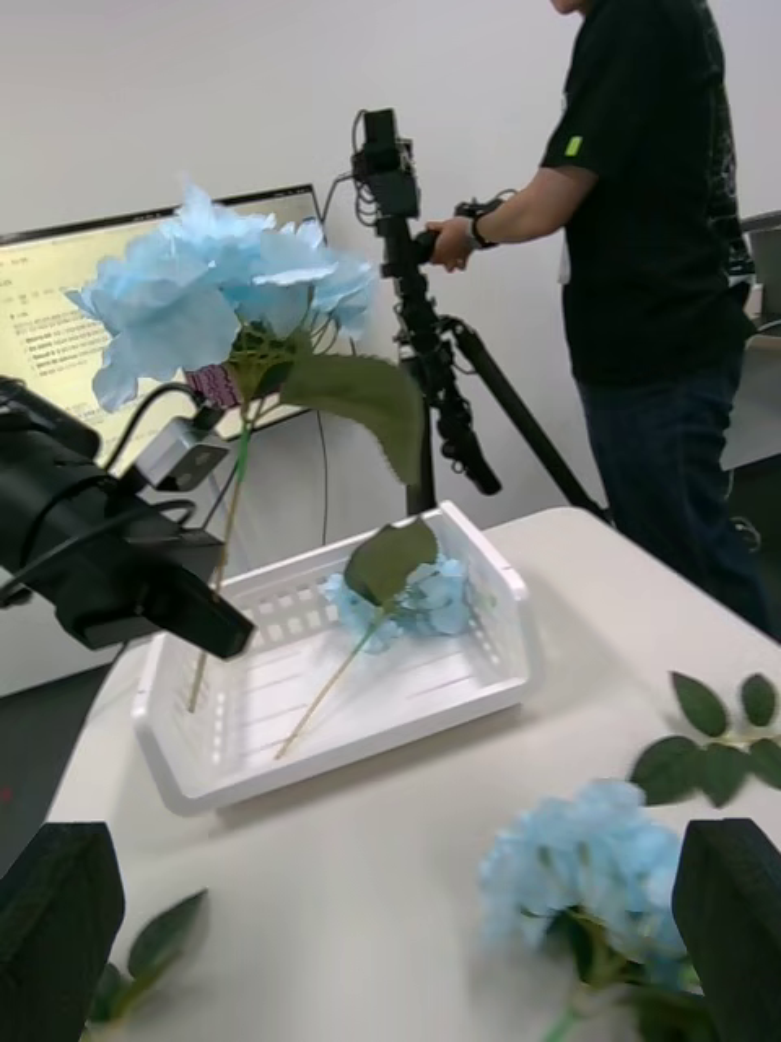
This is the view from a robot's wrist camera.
In Hebrew reading order, which of the serrated leaf at x=700, y=707 or the big green leaf at x=383, y=565 would be read first?
=> the serrated leaf
Going from the top of the image toward the bottom, which do you get to later: the big green leaf at x=383, y=565 or the stem at x=296, y=733?
=> the stem
Someone behind the camera is looking at the big green leaf at x=383, y=565. Which way should they turn their head to see the serrated leaf at x=700, y=707, right or left?
=> right
Which item needs only a narrow doorway for the arm to carry it through, the serrated leaf at x=700, y=707 or the big green leaf at x=383, y=565?
=> the serrated leaf
Comparing the serrated leaf at x=700, y=707 with the big green leaf at x=383, y=565, is it an error to call the serrated leaf at x=700, y=707 the larger one?
=> yes
Measuring in pixels up from the bottom edge of the photo, is the stem at x=296, y=733 at a greater height than the big green leaf at x=383, y=565?
=> no
